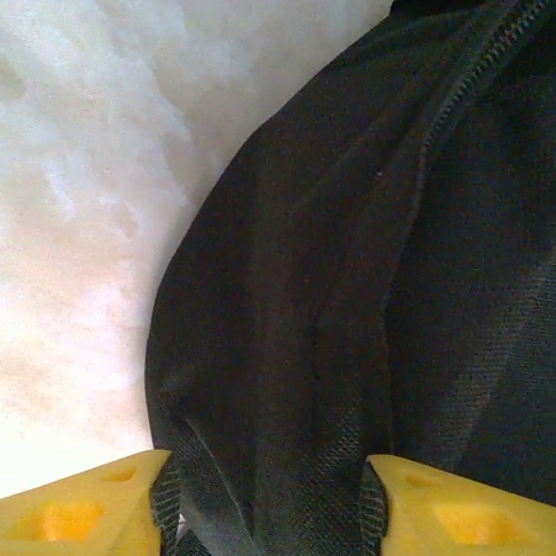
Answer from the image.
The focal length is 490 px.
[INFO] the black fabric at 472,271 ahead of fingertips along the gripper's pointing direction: 3 inches
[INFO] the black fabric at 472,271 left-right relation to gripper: right
